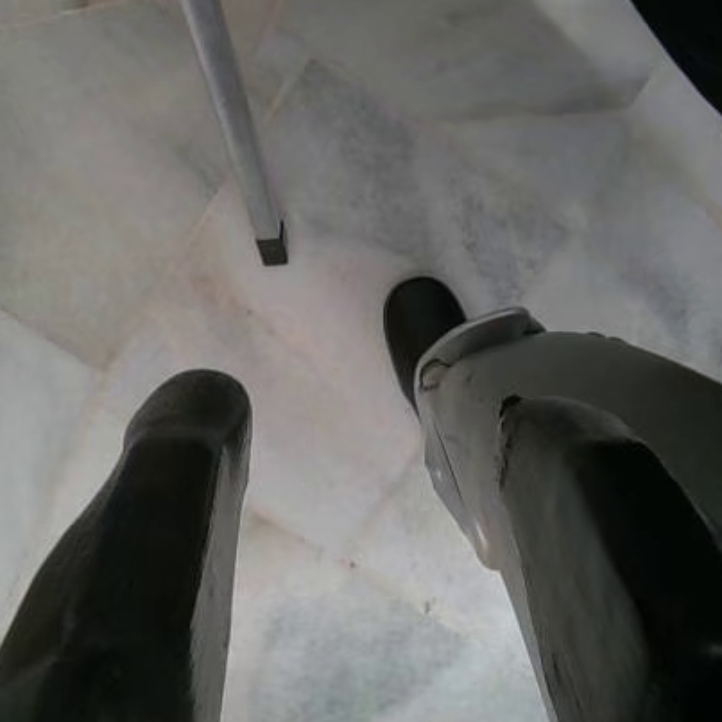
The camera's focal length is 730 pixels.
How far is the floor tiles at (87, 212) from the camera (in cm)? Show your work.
Actual span ≈ 28.6 cm
Edges: (39, 21), (119, 339)
Span in pixels = √((119 - 39)² + (339 - 21)²) = 328 px
Distance = focal length × actual span / span in pixels = 730 × 28.6 / 328 = 63.7 cm
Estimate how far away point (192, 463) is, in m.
0.072
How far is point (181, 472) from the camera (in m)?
0.071
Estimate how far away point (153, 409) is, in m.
0.087
